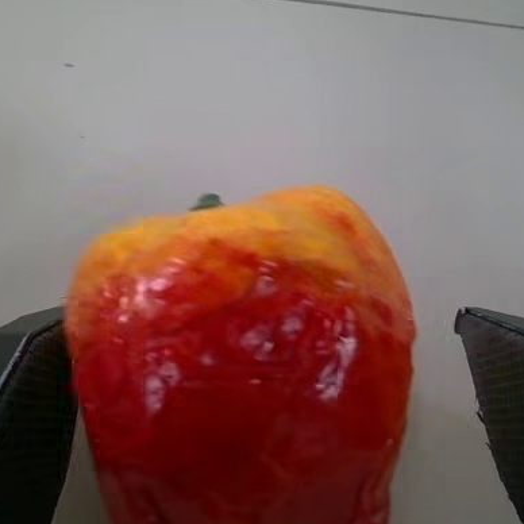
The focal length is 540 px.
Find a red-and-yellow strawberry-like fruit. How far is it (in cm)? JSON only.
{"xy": [243, 395], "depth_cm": 6.3}
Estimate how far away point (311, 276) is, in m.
0.068
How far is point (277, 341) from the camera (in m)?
0.064
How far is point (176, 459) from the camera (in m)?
0.063
